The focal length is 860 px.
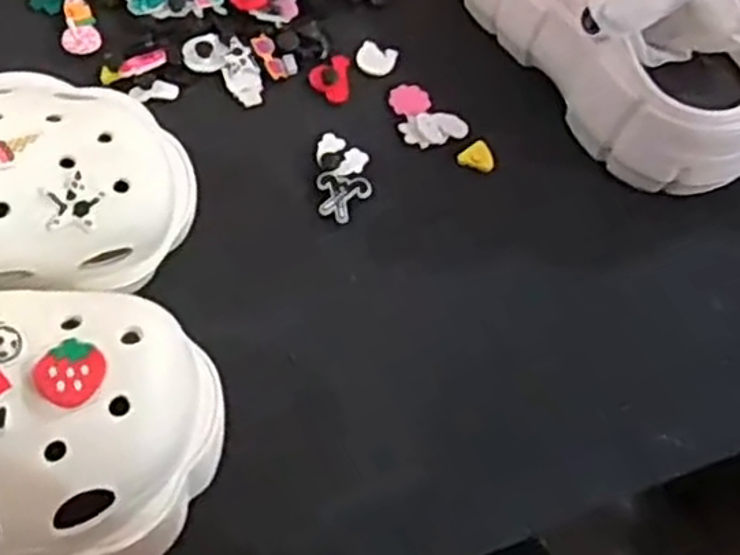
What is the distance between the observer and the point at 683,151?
18.52 inches

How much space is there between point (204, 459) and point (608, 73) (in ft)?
0.949

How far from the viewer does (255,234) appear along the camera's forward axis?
0.481 m

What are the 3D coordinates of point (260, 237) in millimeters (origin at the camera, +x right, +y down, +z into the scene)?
(-62, -24, 480)

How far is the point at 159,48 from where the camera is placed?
50.3 centimetres

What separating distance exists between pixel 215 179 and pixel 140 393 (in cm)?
18.1

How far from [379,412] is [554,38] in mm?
239

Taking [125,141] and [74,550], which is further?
[125,141]

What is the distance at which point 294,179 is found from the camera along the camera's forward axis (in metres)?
0.482

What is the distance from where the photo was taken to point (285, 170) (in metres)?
0.484

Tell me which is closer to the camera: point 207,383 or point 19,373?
point 19,373

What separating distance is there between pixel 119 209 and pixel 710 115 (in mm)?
304

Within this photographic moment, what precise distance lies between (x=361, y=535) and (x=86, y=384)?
18.4 cm

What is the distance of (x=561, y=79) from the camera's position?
51.6 centimetres

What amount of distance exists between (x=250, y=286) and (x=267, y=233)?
3.1 cm

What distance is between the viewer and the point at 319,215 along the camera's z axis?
47.5 cm

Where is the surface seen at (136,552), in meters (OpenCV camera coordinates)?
(-0.093, 0.105, 0.353)

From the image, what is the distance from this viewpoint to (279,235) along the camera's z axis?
1.568 feet

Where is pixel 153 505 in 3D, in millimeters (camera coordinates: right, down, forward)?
(-85, 86, 348)

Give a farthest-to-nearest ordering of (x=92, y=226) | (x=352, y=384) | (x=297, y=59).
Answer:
(x=297, y=59)
(x=352, y=384)
(x=92, y=226)

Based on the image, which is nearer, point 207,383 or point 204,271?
point 207,383

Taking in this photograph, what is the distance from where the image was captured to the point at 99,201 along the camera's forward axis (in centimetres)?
36.7

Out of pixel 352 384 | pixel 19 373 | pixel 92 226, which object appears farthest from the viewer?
pixel 352 384
